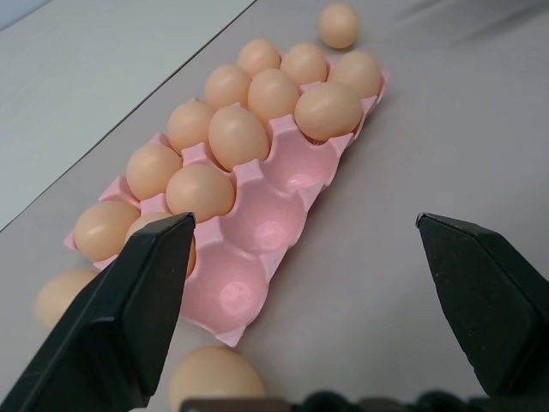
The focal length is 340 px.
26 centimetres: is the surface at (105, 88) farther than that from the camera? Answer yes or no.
Yes.
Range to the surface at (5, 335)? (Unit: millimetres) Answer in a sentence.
From the lens, the surface at (5, 335) is about 206 millimetres away.
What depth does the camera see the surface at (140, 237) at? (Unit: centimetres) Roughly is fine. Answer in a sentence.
The distance from the camera to the surface at (140, 237) is 8 centimetres.
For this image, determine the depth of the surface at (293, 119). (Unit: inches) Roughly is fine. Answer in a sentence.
The surface at (293, 119) is at a depth of 9 inches.
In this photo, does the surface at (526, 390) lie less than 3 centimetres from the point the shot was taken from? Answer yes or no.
No.
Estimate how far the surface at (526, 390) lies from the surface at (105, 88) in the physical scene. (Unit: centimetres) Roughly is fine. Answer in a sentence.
In the real scene, the surface at (105, 88) and the surface at (526, 390) are separated by 41 centimetres, point to point.
